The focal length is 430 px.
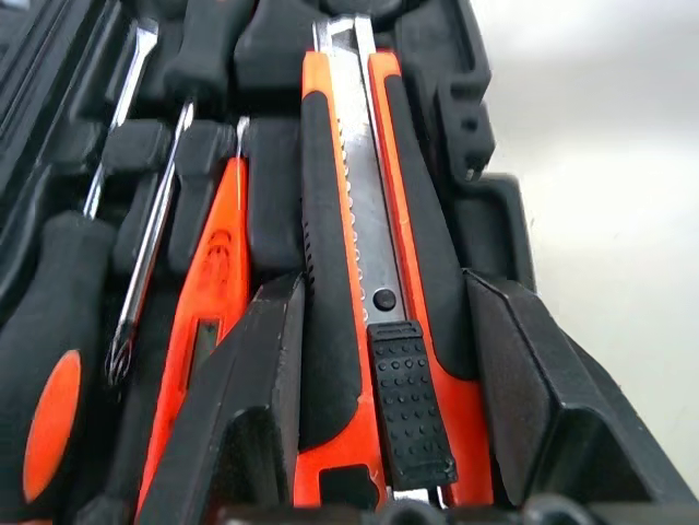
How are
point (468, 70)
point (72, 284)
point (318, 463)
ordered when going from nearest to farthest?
1. point (318, 463)
2. point (72, 284)
3. point (468, 70)

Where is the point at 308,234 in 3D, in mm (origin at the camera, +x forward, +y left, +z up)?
(106, 10, 7)

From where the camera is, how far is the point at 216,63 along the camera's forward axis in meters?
0.140

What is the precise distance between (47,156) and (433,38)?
0.414 ft

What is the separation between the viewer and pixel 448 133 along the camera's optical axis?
0.390ft

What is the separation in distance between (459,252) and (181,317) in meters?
0.067

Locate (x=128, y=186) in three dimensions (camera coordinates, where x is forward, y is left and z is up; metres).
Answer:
(0.125, 0.065, 0.023)

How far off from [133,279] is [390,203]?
69mm

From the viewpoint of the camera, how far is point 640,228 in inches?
5.14

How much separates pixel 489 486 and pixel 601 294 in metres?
0.069

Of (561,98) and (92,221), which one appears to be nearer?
(92,221)

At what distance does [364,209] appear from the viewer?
0.115m

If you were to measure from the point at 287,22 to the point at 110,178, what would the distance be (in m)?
0.081

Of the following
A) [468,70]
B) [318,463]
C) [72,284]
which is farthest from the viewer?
[468,70]

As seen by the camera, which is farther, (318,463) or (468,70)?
(468,70)

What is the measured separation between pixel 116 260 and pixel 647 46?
21.0 centimetres

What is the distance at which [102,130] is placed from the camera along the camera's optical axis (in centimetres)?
13.2

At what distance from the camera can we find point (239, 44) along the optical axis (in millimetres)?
146

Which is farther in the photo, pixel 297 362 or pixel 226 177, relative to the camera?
pixel 226 177

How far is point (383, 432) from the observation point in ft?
0.274

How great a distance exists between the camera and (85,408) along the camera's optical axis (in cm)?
9.9

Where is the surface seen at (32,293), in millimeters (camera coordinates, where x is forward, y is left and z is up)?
(104, 77, -7)

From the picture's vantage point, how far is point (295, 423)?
0.077 m
